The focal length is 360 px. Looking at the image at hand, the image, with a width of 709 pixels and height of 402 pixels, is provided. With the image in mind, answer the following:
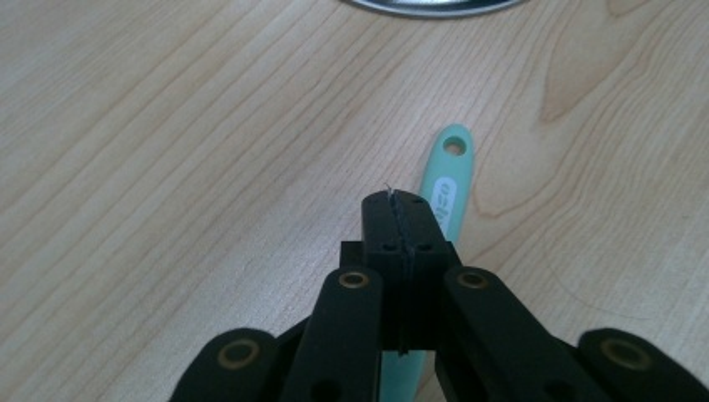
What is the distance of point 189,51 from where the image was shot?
146mm

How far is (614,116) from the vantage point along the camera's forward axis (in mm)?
129

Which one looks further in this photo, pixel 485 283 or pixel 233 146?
pixel 233 146

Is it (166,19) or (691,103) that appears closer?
(691,103)

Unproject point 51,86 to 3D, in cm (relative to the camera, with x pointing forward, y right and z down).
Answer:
(14.3, -12.1, -4.6)

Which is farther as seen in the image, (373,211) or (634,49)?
(634,49)

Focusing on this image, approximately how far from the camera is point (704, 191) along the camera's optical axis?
0.119 meters

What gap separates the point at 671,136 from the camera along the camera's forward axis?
12.6cm

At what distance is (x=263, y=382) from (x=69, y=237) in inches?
4.49

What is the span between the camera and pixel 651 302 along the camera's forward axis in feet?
0.360

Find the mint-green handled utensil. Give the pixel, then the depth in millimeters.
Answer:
(447, 188), 119 millimeters

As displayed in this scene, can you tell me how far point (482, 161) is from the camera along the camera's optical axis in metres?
0.126

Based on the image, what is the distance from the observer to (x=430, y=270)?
0.077 metres

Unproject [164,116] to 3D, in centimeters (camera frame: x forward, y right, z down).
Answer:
(13.7, -7.2, -3.2)

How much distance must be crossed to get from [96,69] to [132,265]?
84mm

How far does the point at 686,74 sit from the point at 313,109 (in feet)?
0.452

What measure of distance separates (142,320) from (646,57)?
0.658ft

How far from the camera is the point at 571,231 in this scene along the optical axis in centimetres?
11.7
